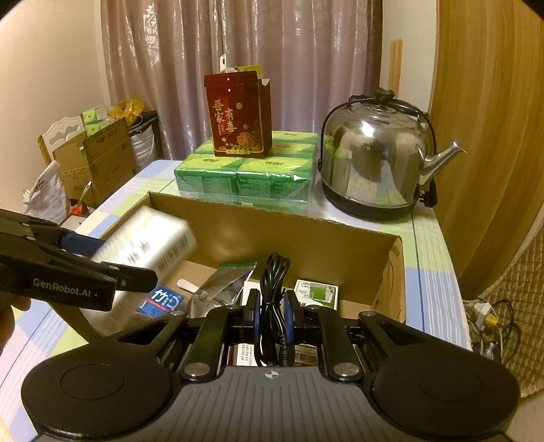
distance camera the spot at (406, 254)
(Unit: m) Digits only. 0.402
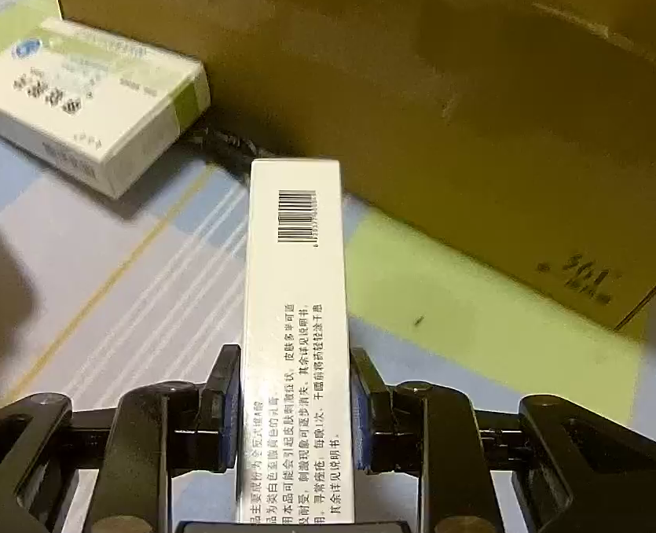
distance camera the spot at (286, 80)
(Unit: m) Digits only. 0.240
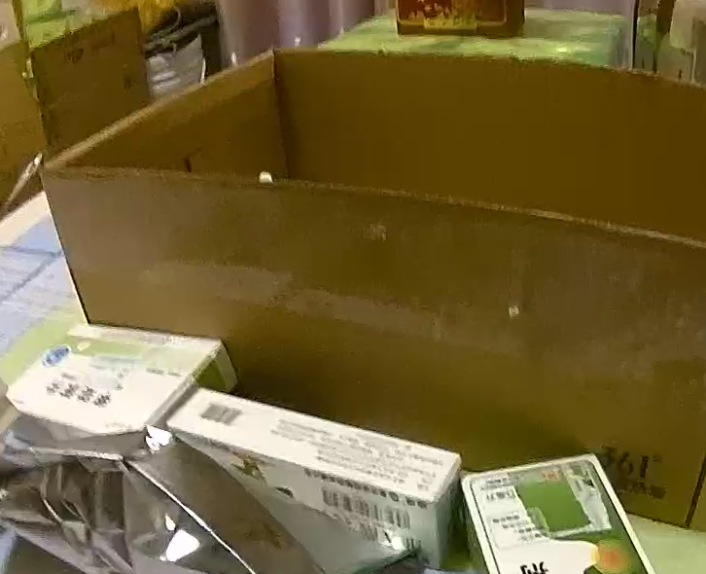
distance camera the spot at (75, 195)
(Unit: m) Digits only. 0.353
